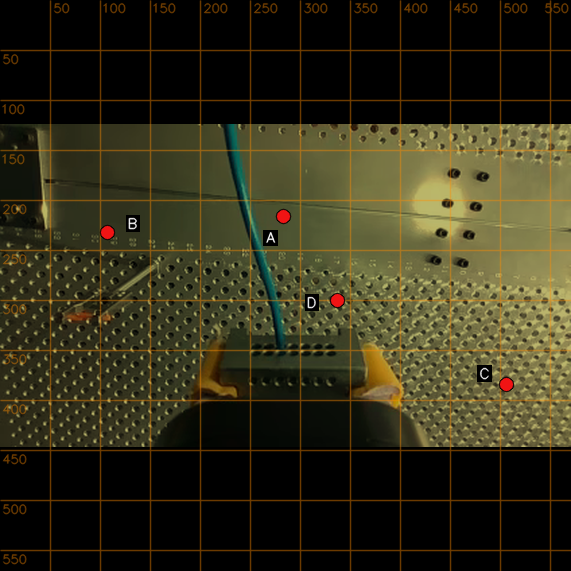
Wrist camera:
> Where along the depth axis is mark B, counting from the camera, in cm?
43.1 cm
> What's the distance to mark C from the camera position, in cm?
49.1 cm
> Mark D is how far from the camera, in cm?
45.7 cm
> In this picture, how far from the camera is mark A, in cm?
42.7 cm
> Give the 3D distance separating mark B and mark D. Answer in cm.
25.9 cm
